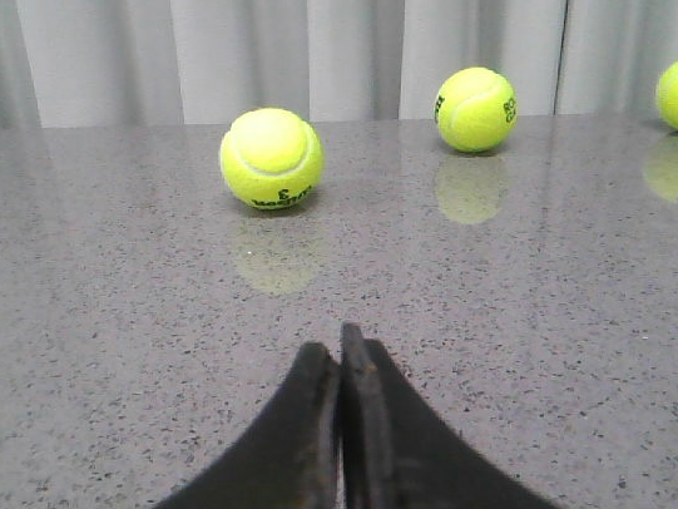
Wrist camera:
Quick one: depth of the surface at column 313, row 31? Reply in plain English. -> Approximately 607 mm.
Distance from camera: which is greater, the surface at column 181, row 327 or the surface at column 607, row 443? Reply in plain English. -> That would be the surface at column 181, row 327.
I'm wondering how far the surface at column 313, row 31 is from the surface at column 558, row 370. Reply in plain English. -> It comes to 459 mm.
Report the depth value at the surface at column 397, row 352. Reply in plain English. -> The depth is 270 mm.
camera to the surface at column 631, row 300 distance pls
Reply in plain English. -> Roughly 301 mm from the viewpoint.
how far away is the surface at column 558, row 370 from the camera in this shot
Reply in plain English. -> The camera is 253 mm from the surface at column 558, row 370.
